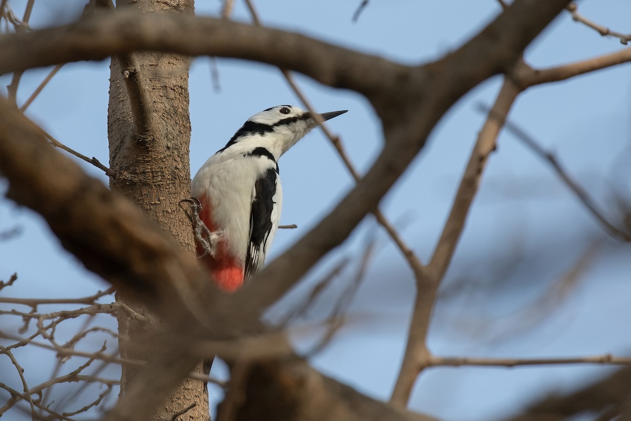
is the woodpecker @ (245, 193) thinner than 10 centimetres across

yes

What distance separates the woodpecker @ (245, 193) from the camera? A rough figure will do. Answer in a sentence.

The camera is 75 centimetres from the woodpecker @ (245, 193).

